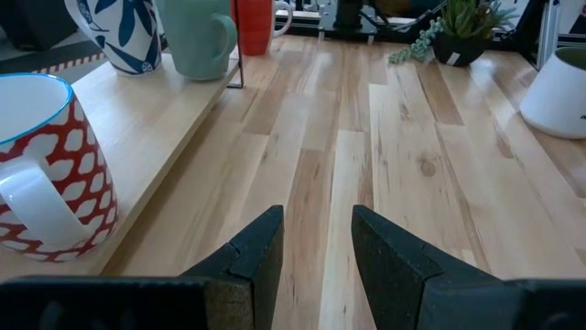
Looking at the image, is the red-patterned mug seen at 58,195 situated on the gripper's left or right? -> left
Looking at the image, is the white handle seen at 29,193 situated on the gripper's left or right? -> left
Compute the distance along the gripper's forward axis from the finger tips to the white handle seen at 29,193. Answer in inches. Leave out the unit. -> 1.0
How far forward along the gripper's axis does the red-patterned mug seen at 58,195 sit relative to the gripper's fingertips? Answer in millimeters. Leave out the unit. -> 31
